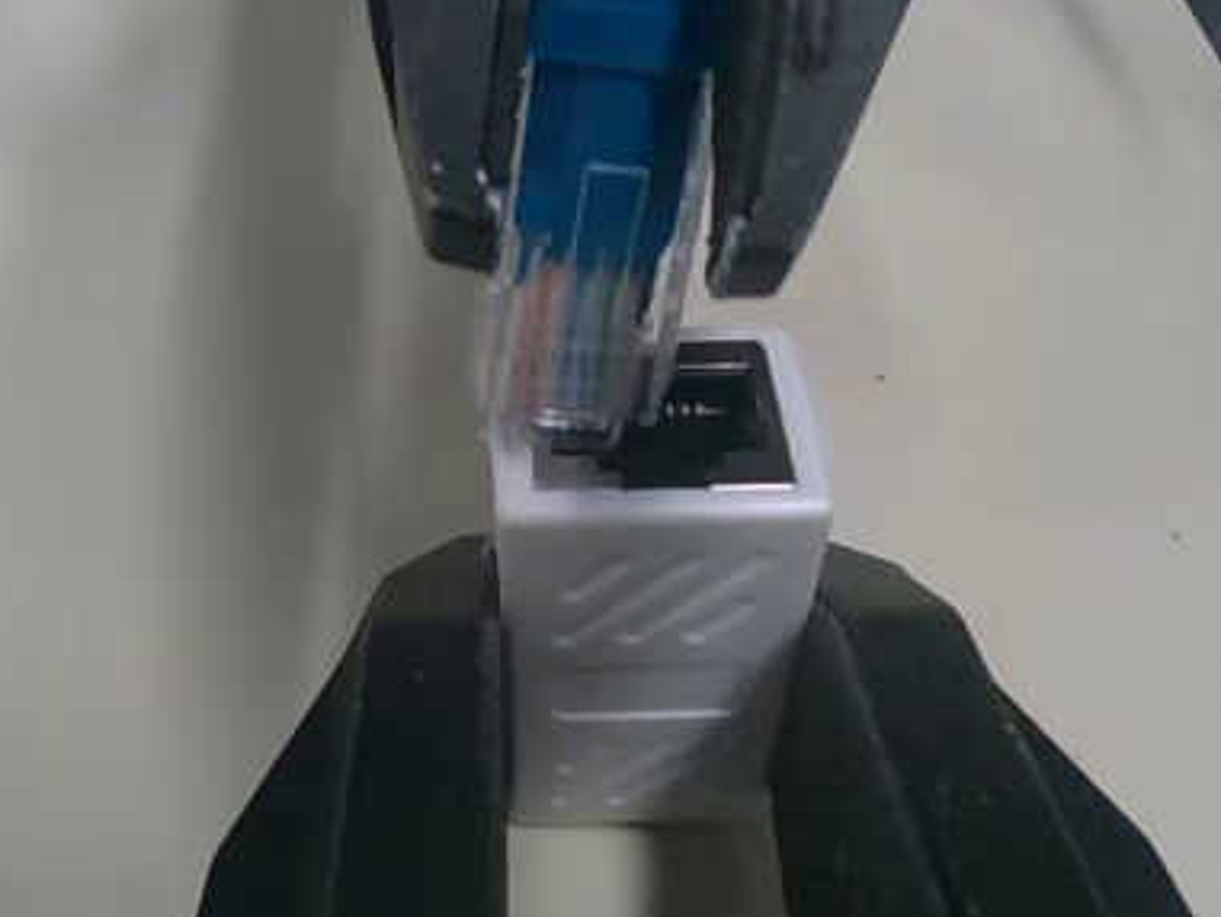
Q: Any idea how wide the white coupler is in cm? Answer in a sentence.
A: I'd say 2.0cm.
Q: Camera distance of the white coupler in cm? Tell me briefly.
A: About 8.0cm from the camera.
